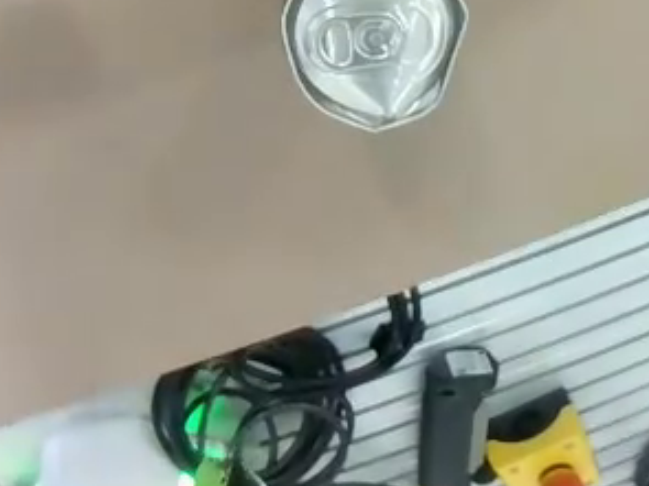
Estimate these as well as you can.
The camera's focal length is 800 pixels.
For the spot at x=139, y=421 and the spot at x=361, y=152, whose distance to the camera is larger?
Between the spot at x=139, y=421 and the spot at x=361, y=152, the object deeper in the scene is the spot at x=139, y=421.
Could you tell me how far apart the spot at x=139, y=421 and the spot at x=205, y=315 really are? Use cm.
Measured in 3D, the distance from the spot at x=139, y=421 to the spot at x=205, y=315 is 17.8 cm.
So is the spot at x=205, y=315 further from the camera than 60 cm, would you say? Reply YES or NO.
NO
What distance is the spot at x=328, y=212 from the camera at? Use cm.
The spot at x=328, y=212 is at a depth of 39.2 cm.
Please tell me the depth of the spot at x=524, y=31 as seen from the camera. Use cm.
The spot at x=524, y=31 has a depth from the camera of 34.9 cm.
